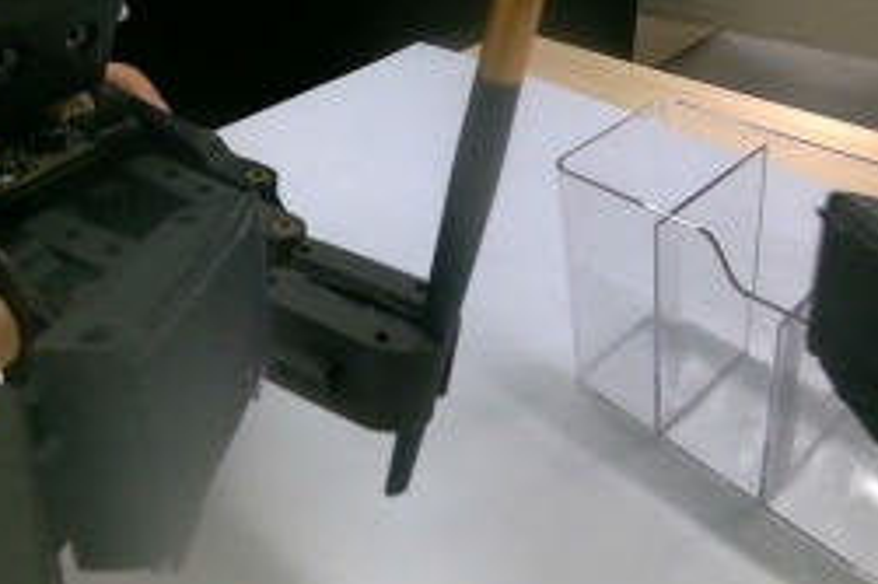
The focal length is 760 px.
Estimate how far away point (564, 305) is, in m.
0.336
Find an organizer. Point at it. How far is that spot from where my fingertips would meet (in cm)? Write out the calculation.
Where the fingertips would meet: at (530, 244), depth ≈ 11.2 cm
Organizer: at (704, 337), depth ≈ 22.6 cm
Ahead = object depth - fingertip depth = 22.6 - 11.2 = 11.4 cm
Right of the fingertips ≈ 6.1 cm
Down from the fingertips ≈ 3.6 cm
Distance = √(ahead² + right² + down²) = √(11.4² + 6.1² + 3.6²) = 13.4 cm
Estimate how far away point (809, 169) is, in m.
0.241
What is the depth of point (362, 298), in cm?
15.4
